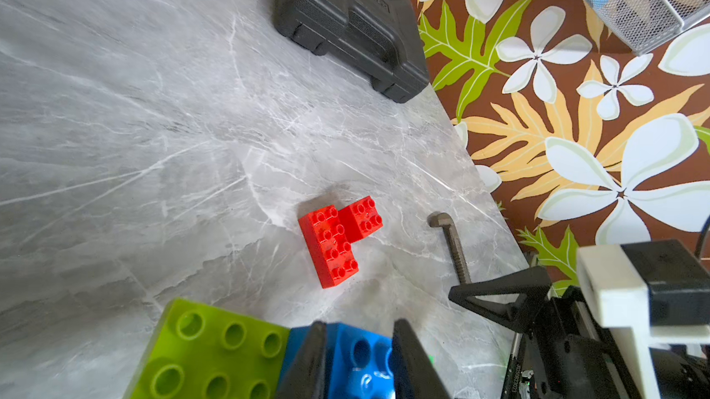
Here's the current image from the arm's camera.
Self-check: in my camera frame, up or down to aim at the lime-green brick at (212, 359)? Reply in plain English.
The gripper should go down.

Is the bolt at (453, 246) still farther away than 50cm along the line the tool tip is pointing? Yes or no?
No

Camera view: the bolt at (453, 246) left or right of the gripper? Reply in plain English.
Easy: right.

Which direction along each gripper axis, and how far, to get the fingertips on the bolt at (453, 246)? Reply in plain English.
Shift 13.8cm to the right, 17.6cm down and 25.8cm forward.

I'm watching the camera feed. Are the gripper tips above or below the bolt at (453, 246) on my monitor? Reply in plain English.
The gripper tips appear below the bolt at (453, 246) in the photo.

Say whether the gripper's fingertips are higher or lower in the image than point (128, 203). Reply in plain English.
In the image, the gripper's fingertips appear lower than point (128, 203).

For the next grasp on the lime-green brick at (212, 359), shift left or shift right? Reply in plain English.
It's left for the lime-green brick at (212, 359).

